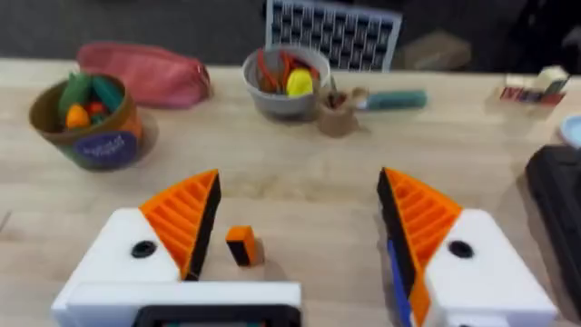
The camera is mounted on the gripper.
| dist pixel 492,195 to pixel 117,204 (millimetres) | 548 |
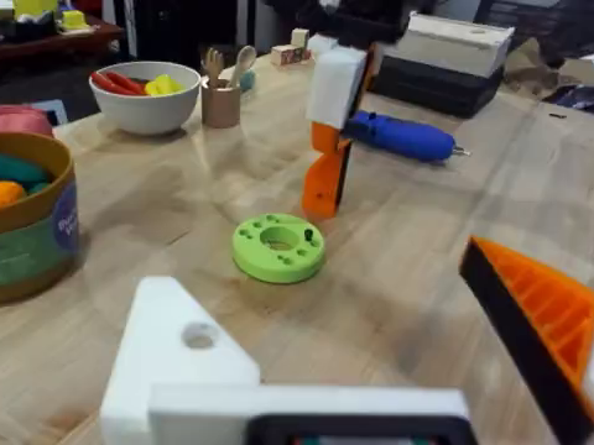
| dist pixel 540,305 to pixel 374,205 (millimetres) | 349 |
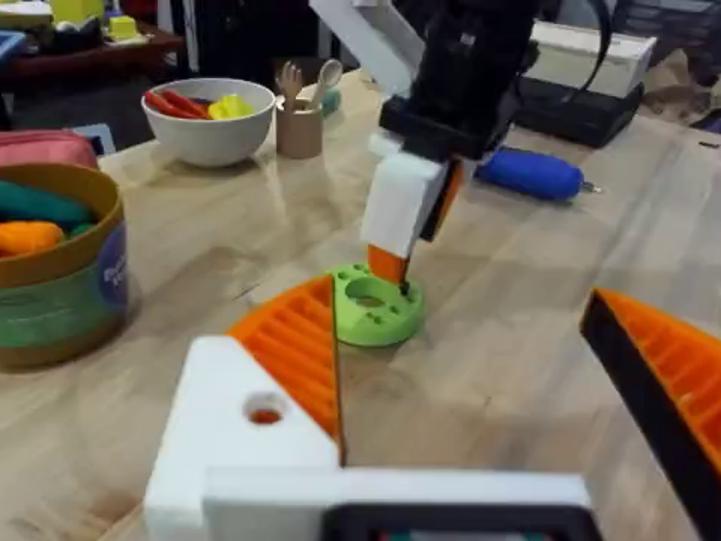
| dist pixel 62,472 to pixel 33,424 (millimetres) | 46 |
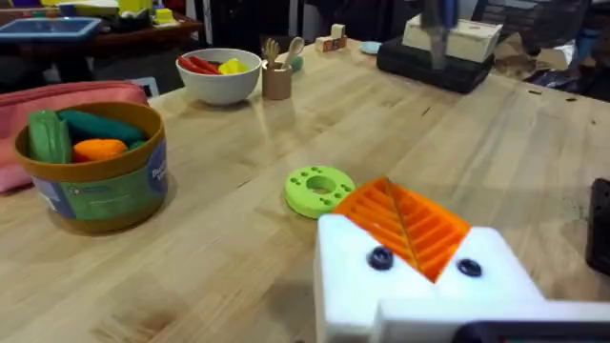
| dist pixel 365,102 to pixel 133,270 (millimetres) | 519 |
